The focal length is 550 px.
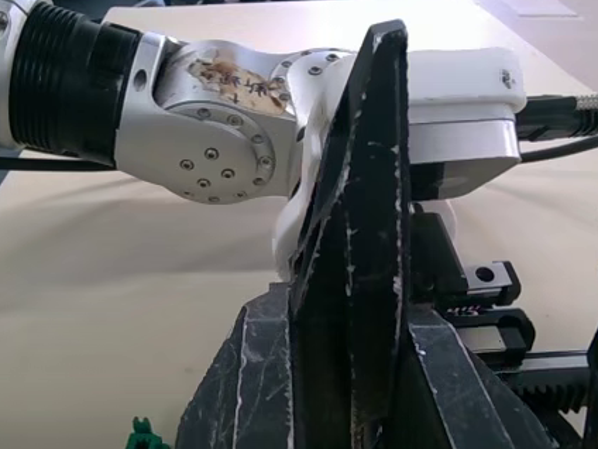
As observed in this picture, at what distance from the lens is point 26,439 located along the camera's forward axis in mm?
184

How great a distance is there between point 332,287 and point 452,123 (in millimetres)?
59

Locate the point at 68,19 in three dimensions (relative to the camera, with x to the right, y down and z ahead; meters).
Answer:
(-0.085, -0.076, 0.207)

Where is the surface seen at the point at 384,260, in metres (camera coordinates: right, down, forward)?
(0.011, 0.005, 0.073)

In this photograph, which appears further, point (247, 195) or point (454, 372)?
point (247, 195)

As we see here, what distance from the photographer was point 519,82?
122 millimetres

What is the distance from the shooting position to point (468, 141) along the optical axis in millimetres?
117

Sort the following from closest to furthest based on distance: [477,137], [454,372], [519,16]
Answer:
[454,372]
[477,137]
[519,16]

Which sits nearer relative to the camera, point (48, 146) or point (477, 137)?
point (477, 137)

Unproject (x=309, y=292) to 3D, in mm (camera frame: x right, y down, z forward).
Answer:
(2, 10, 76)

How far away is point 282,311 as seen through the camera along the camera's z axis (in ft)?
0.267

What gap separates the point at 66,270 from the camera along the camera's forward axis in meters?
0.257

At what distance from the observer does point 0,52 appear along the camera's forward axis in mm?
197

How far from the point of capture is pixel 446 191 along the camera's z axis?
0.434ft

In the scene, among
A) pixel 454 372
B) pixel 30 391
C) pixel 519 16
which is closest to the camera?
pixel 454 372

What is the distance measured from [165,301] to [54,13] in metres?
0.121

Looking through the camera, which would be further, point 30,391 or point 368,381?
point 30,391

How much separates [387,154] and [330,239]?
0.014 meters

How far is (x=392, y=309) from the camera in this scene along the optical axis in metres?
0.073

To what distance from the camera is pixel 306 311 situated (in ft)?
0.253

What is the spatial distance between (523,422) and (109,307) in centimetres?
20.6

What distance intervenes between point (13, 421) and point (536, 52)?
475mm

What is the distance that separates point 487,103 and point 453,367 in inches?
2.72
